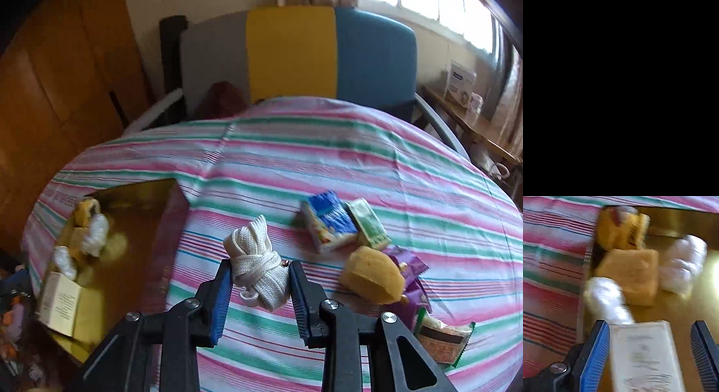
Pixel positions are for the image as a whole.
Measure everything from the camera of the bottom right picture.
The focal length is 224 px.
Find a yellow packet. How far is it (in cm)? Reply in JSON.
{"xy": [620, 227], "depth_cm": 26.9}
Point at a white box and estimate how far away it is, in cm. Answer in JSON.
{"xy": [648, 379], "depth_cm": 15.3}
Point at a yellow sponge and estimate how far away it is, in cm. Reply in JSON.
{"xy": [633, 274], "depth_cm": 24.2}
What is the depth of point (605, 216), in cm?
27.2
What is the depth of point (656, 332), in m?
0.184
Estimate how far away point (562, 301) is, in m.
0.246
